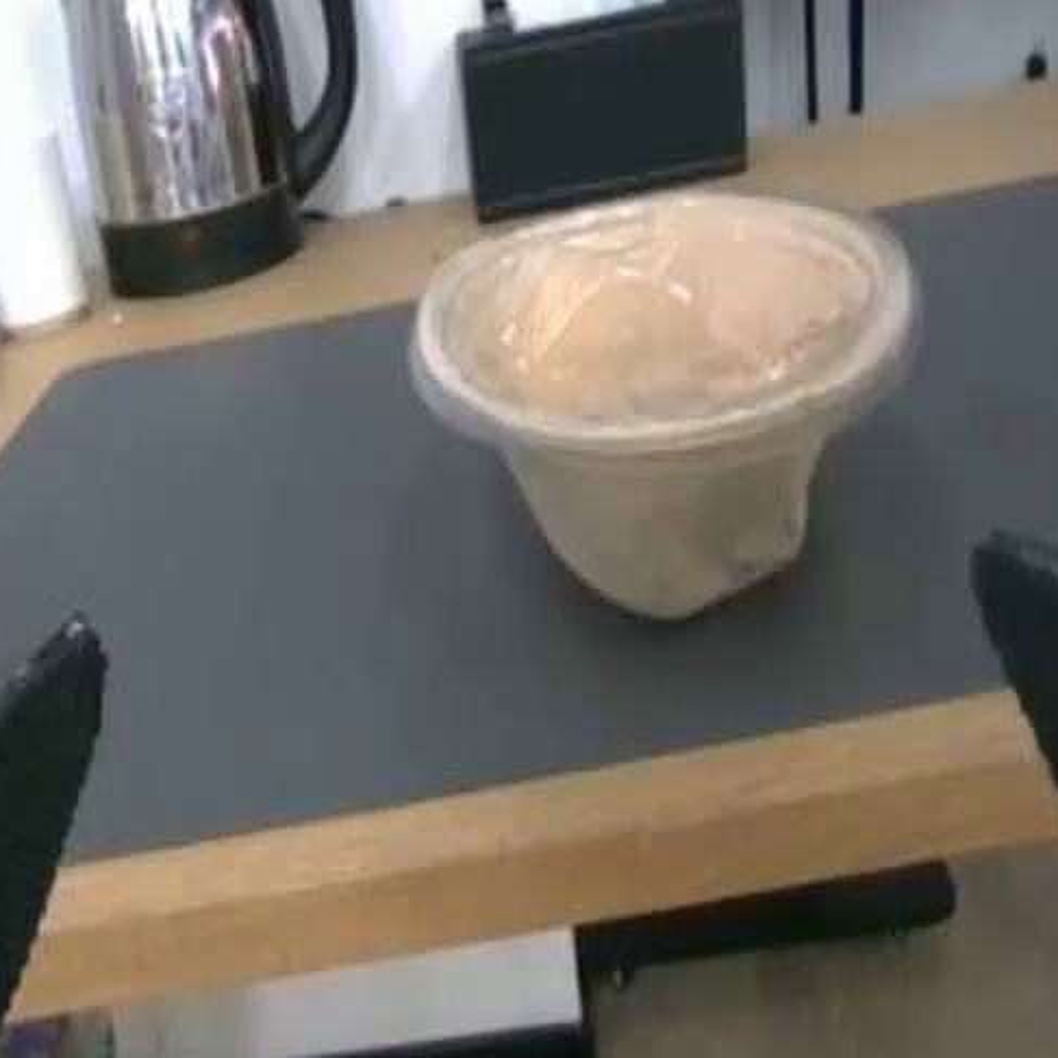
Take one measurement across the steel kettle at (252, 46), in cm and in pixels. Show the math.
Actual size ≈ 19.7 cm
Edge pixels: (75, 69), (355, 34)
Size in the image = √((355 - 75)² + (69 - 34)²) = 282 px
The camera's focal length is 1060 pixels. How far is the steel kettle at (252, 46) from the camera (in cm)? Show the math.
Distance = focal length × actual size / size in the image = 1060 × 19.7 / 282 = 74.0 cm
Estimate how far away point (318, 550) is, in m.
0.373
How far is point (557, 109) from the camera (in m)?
0.734
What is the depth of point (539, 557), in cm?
33.9
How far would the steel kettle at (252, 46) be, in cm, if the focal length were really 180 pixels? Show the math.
Distance = focal length × actual size / size in the image = 180 × 19.7 / 282 = 12.6 cm
